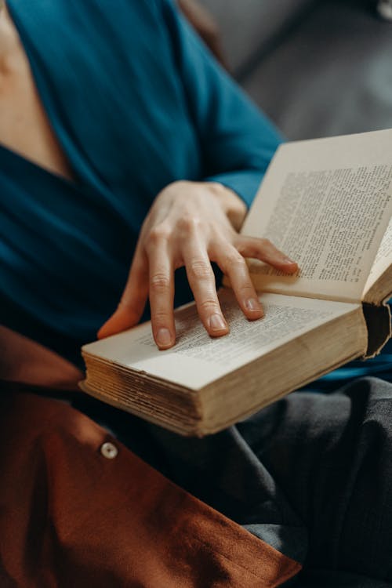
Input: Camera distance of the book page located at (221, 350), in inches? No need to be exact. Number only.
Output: 21
